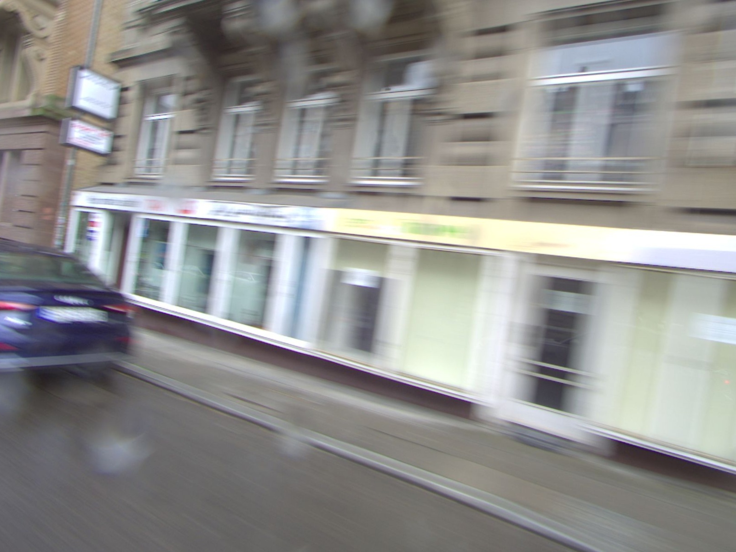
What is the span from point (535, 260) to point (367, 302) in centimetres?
274

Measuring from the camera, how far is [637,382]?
438 cm

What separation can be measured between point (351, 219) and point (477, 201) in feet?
5.45

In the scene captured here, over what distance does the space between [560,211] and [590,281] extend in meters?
0.83

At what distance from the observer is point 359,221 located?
594 cm

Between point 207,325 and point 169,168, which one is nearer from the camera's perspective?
point 207,325

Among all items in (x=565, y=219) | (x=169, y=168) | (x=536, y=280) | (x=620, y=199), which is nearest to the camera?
(x=620, y=199)

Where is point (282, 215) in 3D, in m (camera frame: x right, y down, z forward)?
(-1.25, -0.86, 6.78)

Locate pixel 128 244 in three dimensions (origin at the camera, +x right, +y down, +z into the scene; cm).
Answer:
(-510, -63, 999)

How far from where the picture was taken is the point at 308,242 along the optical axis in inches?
266

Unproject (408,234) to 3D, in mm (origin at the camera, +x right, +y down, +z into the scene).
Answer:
(493, -486, 5518)

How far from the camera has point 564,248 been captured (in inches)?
178

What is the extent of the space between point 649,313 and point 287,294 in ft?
15.0

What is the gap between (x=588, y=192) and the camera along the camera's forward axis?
480 cm

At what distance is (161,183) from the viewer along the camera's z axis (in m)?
9.14

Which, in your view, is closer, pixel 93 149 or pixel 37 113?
pixel 93 149

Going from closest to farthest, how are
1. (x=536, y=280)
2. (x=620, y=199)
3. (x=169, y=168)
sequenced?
(x=620, y=199) → (x=536, y=280) → (x=169, y=168)

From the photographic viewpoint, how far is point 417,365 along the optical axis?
18.8 ft

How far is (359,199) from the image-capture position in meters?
6.61

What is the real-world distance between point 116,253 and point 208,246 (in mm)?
3009

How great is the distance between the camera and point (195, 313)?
7712mm

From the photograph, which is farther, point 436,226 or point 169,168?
point 169,168

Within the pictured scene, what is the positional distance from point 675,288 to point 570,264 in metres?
1.10
